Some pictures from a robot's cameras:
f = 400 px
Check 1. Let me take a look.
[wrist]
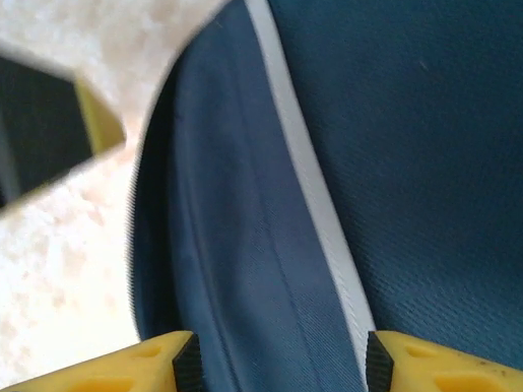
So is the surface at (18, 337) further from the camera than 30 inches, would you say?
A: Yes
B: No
B

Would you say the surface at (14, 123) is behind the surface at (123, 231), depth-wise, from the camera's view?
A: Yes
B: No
B

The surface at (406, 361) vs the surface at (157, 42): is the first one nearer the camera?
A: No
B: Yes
B

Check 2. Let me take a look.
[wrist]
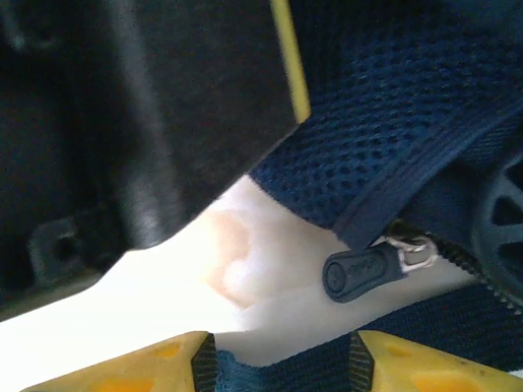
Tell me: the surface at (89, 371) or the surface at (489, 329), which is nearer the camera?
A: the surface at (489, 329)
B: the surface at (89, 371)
B

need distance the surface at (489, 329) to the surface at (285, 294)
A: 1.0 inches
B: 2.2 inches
B

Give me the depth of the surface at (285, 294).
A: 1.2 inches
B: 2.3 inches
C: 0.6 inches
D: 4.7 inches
D

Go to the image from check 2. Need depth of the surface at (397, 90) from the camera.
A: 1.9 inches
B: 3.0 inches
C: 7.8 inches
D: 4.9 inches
B

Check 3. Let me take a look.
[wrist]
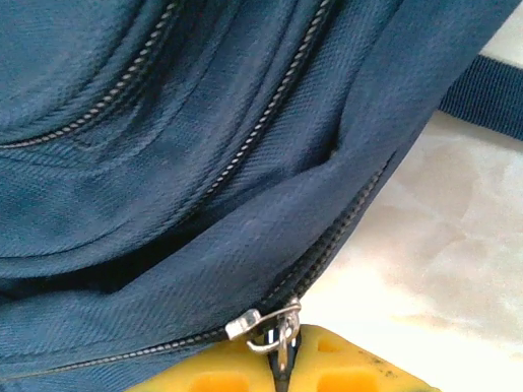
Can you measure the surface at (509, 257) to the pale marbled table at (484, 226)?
0.5 inches

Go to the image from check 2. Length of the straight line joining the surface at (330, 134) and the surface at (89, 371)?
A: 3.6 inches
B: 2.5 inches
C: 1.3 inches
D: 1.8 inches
B

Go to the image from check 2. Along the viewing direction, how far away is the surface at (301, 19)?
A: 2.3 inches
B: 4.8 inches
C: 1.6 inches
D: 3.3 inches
D

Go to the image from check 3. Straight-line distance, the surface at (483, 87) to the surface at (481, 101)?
0.2 inches

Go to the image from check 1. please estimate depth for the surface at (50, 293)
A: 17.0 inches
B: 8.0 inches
A

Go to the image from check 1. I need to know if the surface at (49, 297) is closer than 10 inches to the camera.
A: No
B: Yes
A

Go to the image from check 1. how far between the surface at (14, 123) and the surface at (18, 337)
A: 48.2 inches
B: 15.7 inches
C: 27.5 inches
B

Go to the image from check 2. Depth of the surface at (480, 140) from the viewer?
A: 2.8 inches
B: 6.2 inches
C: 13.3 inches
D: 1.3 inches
A

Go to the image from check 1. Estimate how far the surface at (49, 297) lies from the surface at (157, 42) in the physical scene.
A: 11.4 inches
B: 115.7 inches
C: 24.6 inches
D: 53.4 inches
A

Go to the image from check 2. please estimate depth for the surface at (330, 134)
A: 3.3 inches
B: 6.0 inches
A

